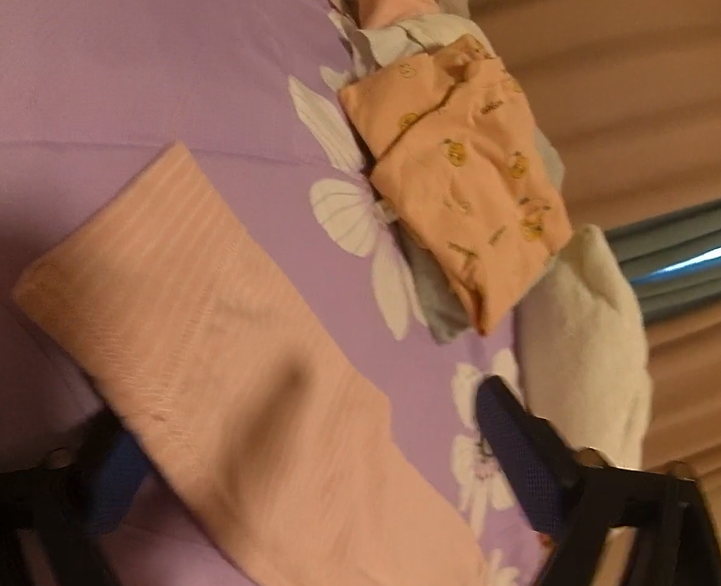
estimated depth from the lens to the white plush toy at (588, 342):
40.9 centimetres
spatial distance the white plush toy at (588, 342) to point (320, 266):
37.9 centimetres
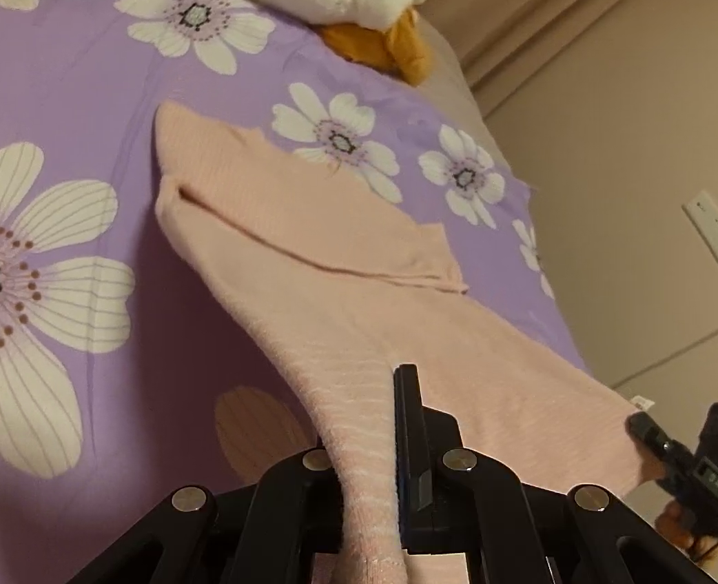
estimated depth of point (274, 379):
31.6 centimetres
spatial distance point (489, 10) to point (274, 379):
155.0 centimetres
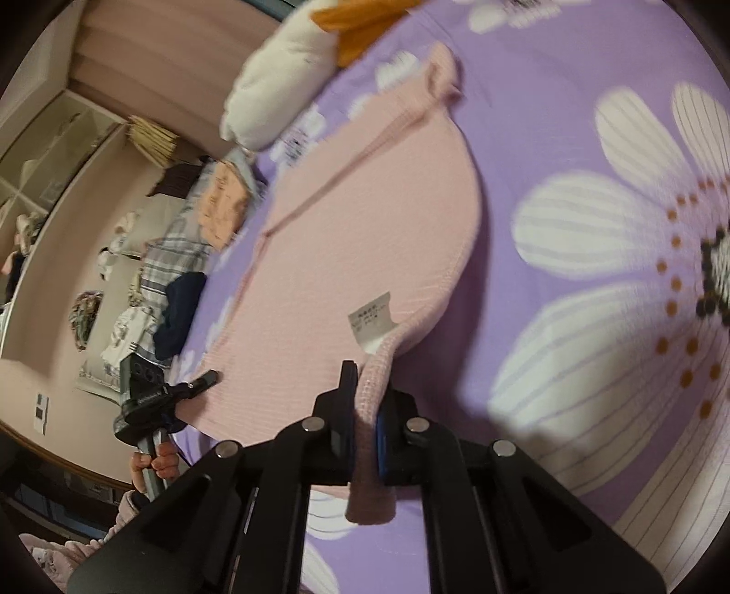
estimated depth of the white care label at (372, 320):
16.6 centimetres
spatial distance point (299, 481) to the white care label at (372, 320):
11.6 centimetres
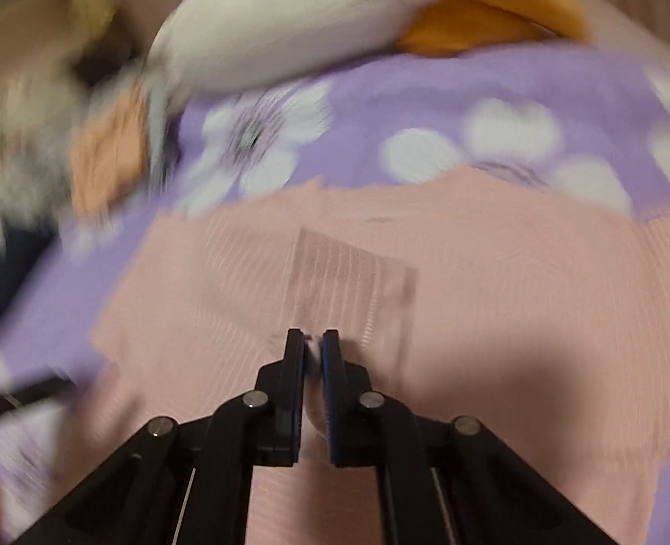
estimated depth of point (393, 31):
24.7 centimetres
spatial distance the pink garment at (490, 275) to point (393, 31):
26.8 centimetres
